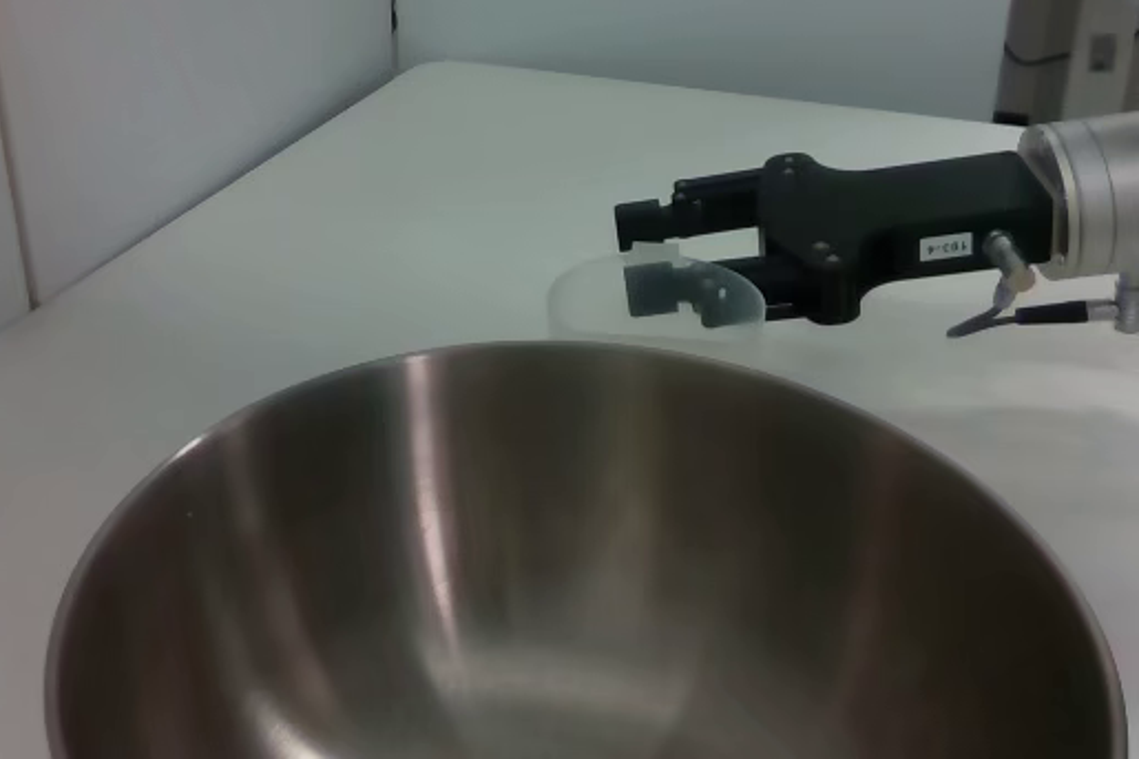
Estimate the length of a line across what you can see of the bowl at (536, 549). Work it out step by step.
Physical size ~ 21.4 cm
Edges: (87, 550), (1047, 550)
Size in the image = 1047 - 87 = 960 px
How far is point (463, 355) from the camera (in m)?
0.389
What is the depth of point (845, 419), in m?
0.349
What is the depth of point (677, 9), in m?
0.865
